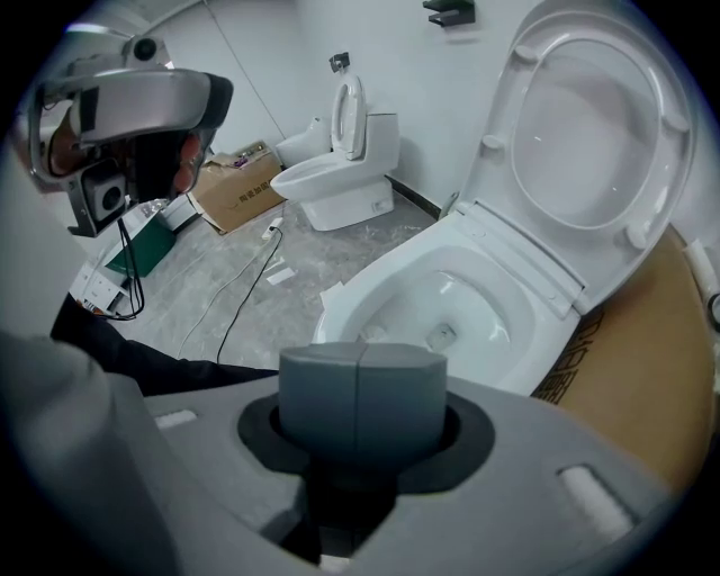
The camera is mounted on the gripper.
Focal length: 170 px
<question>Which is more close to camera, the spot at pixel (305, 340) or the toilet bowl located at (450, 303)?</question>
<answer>toilet bowl located at (450, 303)</answer>
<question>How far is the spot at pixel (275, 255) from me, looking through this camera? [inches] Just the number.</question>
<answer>42.0</answer>
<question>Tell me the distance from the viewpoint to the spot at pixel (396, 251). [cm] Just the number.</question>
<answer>34.7</answer>
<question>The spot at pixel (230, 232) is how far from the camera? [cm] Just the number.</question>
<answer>142.7</answer>
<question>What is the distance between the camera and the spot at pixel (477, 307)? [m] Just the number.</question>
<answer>0.397</answer>
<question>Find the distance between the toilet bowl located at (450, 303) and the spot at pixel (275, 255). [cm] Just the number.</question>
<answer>107.1</answer>
